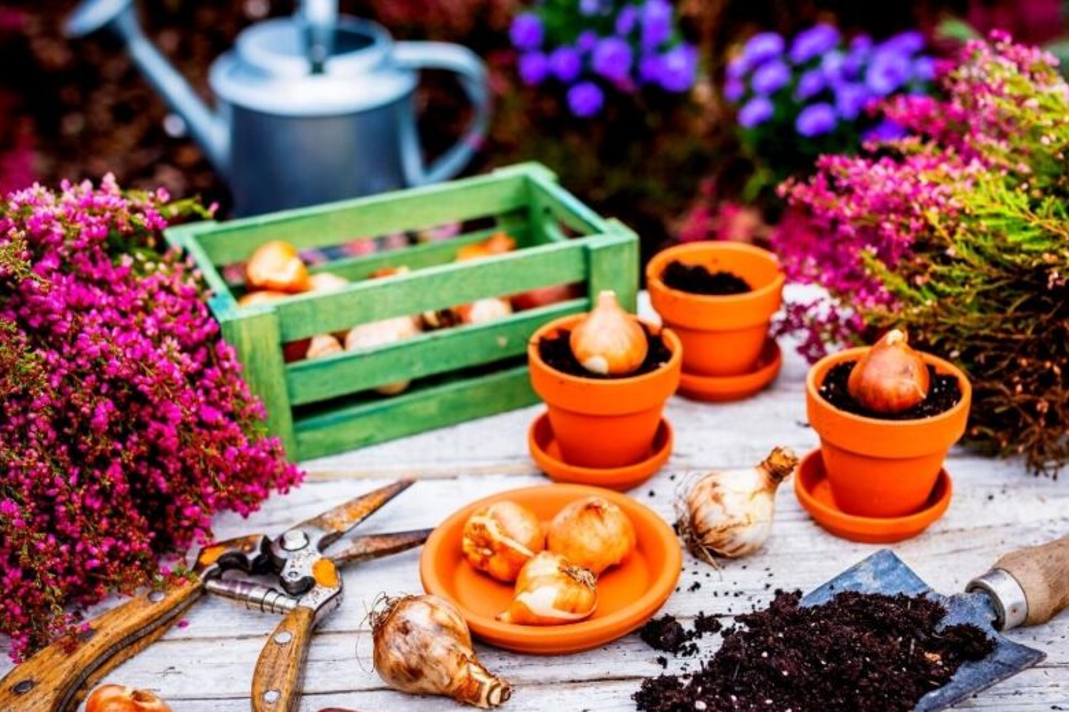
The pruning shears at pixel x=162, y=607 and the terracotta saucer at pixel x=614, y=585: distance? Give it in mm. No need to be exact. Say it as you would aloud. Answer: One hundred ninety millimetres.
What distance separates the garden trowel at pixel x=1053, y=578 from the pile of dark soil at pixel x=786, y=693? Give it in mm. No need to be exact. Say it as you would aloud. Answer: One hundred thirty millimetres.
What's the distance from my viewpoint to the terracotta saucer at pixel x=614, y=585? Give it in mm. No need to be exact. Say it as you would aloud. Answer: Seven hundred thirty millimetres.
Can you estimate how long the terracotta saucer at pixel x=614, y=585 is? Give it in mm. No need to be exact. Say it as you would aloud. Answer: One hundred eleven millimetres.
